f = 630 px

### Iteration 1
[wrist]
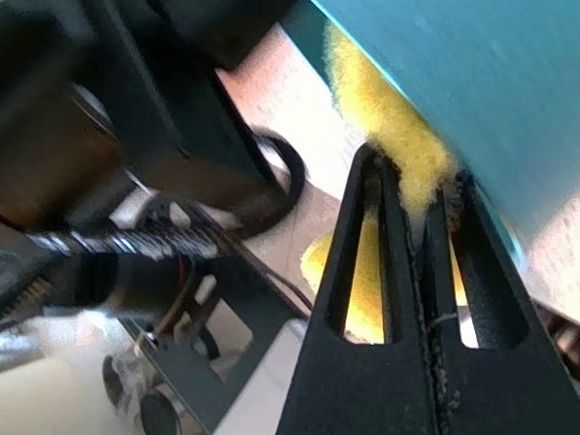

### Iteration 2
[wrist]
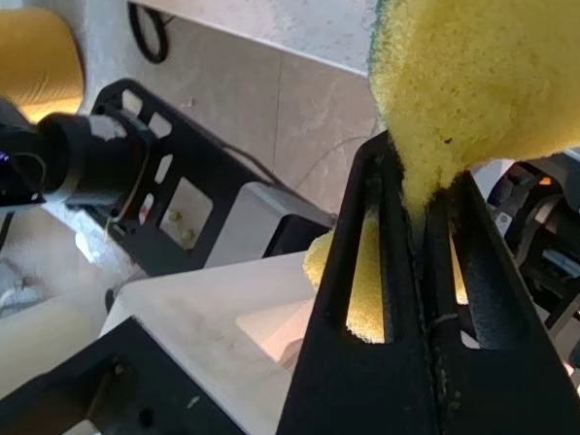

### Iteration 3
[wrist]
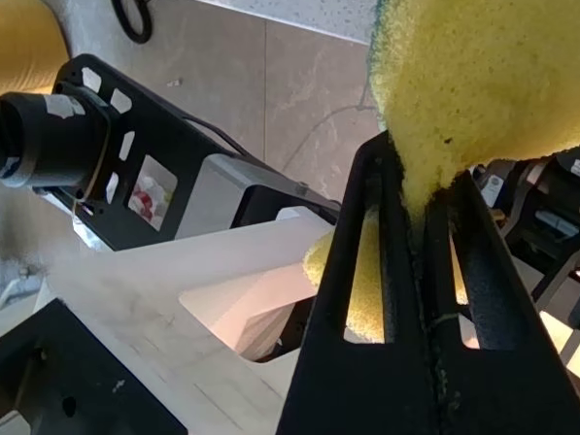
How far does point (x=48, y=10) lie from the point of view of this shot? Point (x=48, y=10) is at a depth of 230.6 cm.
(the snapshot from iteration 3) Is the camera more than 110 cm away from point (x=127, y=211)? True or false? false
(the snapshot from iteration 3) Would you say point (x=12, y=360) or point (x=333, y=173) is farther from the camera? Of point (x=12, y=360) and point (x=333, y=173), the more remote from the camera is point (x=333, y=173).
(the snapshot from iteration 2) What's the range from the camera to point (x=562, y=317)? Along the camera's viewing axis, point (x=562, y=317) is 94.7 cm out.
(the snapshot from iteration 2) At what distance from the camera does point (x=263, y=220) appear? Judging by eye, point (x=263, y=220) is 54.7 cm from the camera.
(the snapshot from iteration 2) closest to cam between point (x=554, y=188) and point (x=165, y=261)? Depth-wise, of point (x=554, y=188) and point (x=165, y=261), the nearer is point (x=165, y=261).
